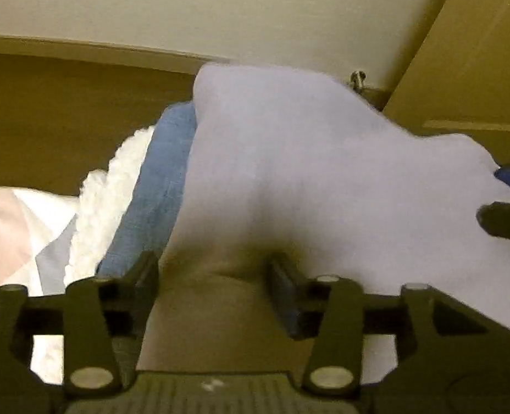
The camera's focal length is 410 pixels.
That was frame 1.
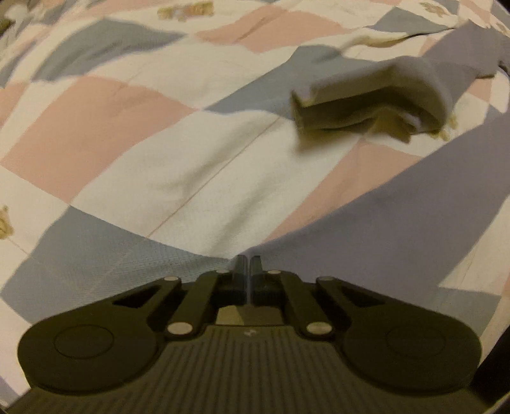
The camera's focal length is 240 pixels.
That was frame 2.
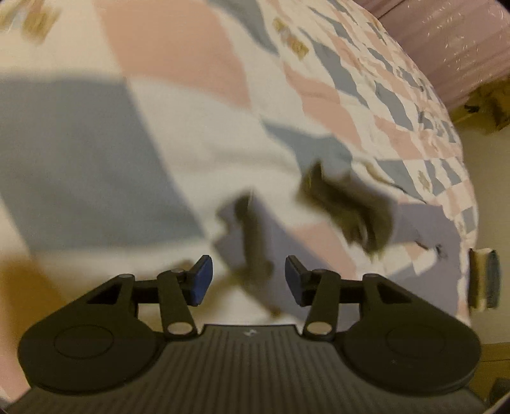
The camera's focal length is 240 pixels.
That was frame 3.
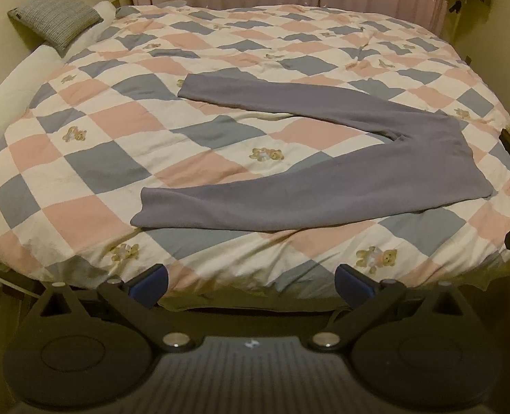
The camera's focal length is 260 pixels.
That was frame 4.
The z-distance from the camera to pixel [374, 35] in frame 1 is 117.4 cm.
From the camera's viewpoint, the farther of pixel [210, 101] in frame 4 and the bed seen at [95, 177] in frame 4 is pixel [210, 101] in frame 4.
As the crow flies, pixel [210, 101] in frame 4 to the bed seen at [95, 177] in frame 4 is 36.3 cm.
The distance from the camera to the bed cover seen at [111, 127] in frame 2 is 17.4 cm.
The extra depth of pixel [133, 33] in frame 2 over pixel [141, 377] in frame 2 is 17.8 cm.
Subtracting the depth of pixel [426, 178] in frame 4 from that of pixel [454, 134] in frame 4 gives 9.8 cm.
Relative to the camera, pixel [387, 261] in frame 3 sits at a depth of 30.0 cm.
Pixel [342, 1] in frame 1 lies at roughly 106.6 cm from the camera.
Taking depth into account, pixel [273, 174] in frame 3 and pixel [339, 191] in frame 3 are 7.4 cm apart.
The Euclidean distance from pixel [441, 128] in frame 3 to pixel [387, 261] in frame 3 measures 92.8 cm.
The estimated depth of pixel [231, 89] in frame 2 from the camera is 19.4 cm.
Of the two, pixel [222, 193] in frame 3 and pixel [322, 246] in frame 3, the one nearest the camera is pixel [222, 193] in frame 3.
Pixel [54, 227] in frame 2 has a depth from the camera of 14.6 cm.
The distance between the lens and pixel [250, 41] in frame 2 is 21.9 cm.
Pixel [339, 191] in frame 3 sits 23.2 cm from the camera.
